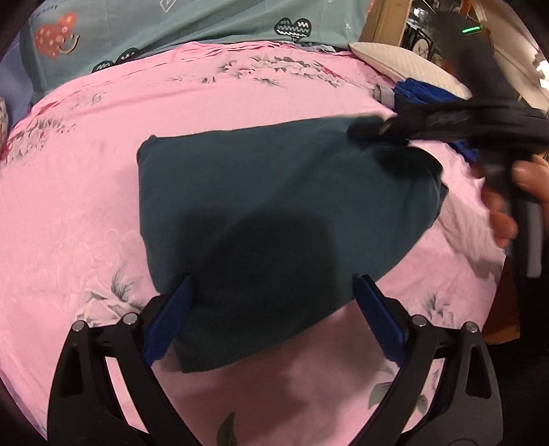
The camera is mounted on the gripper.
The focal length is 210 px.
How far does the point at 437,190 lie from the point of view of this shot (cm)? Return JSON.
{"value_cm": 14.5}
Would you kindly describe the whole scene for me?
A dark, greenish piece of fabric lies on a pink floral sheet, with two gripper fingers with blue pads in the foreground. On the right, a hand holds a black device that reaches towards the fabric. Further back there are a pale cushion, some blue fabric and a grey-green cloth decorated with hearts.
I need to know if the point at 274,191 is closer than 20 cm to the camera. Return JSON.
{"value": true}
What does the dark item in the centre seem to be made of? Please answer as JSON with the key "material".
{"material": "fabric"}
How far off is the white pillow at 405,65 from whoever took this picture (cm)? Return JSON.
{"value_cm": 46.4}
Can you estimate how far the point at 274,191 is from the white pillow at 405,65 (cm)? Return JSON.
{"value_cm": 74.6}
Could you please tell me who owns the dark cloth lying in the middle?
I can't tell from the photo who owns it.
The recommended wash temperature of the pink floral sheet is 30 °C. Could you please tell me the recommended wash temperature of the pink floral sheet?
It is 30 °C.
